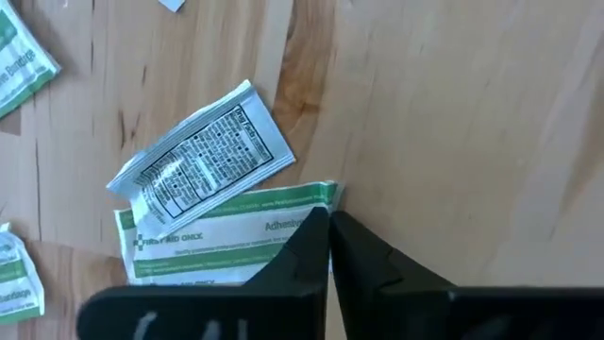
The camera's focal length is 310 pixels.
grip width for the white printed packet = 1.1 inches
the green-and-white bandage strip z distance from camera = 4.1 inches
